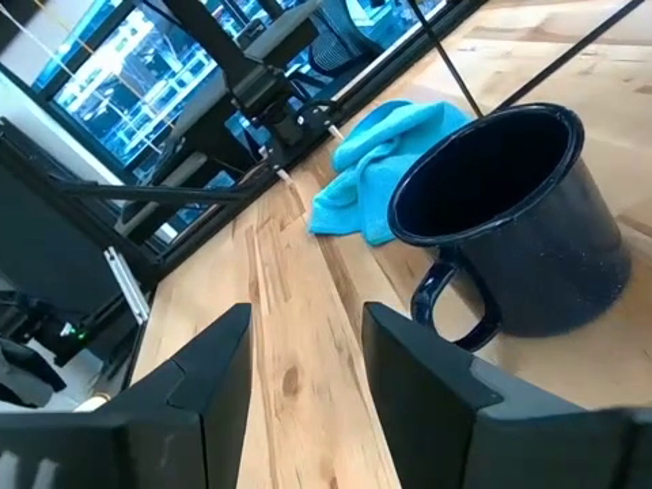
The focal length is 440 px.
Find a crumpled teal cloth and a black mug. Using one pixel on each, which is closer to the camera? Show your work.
Crumpled teal cloth: pixel (385, 155), depth ~ 47.5 cm
Black mug: pixel (520, 232), depth ~ 19.7 cm
Comparison: 19.7 < 47.5
Closer: black mug
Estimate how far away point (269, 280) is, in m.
0.52
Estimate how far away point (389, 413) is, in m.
0.09
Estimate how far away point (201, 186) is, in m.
1.13
